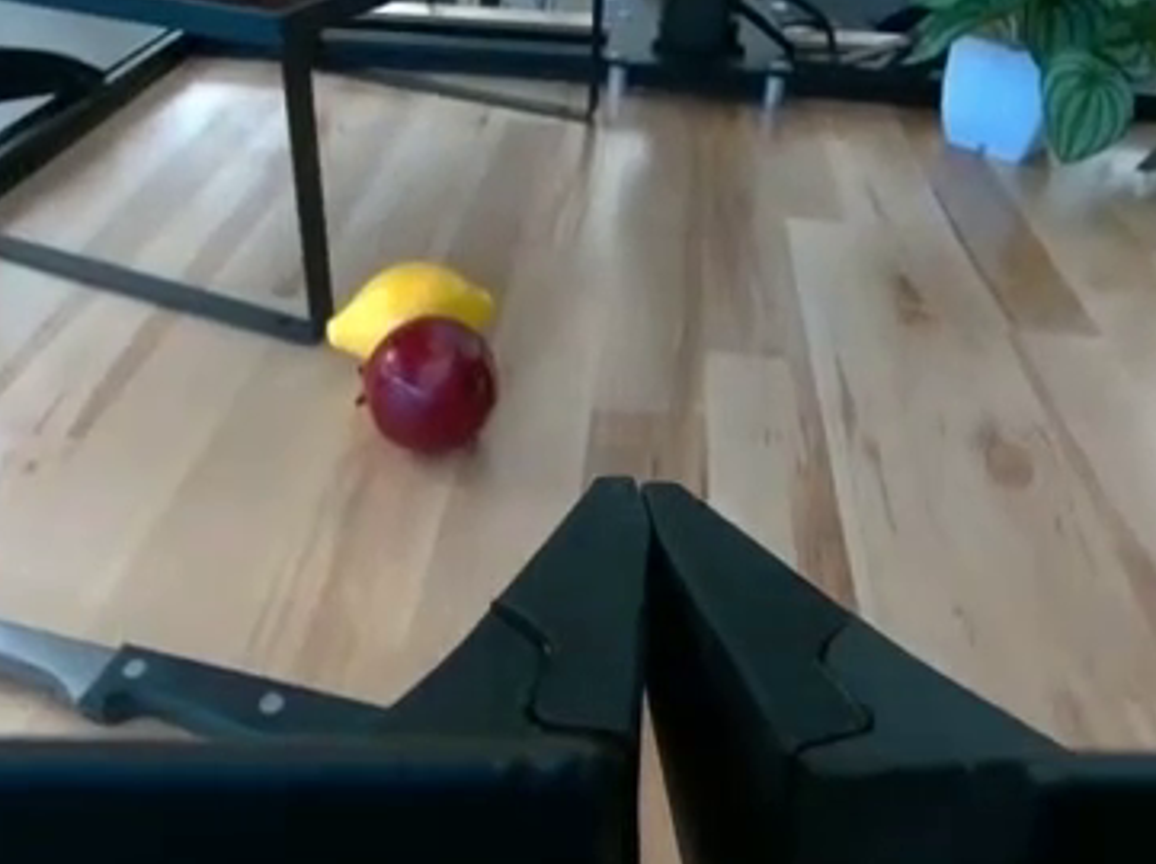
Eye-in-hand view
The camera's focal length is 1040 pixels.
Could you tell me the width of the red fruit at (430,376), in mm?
Approx. 46 millimeters
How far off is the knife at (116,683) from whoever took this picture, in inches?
Approx. 10.6 inches
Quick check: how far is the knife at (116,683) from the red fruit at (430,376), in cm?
Approx. 13.8 centimeters
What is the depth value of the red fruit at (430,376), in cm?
Approx. 35.6 centimeters
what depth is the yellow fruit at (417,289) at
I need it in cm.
Approx. 40.3 centimeters
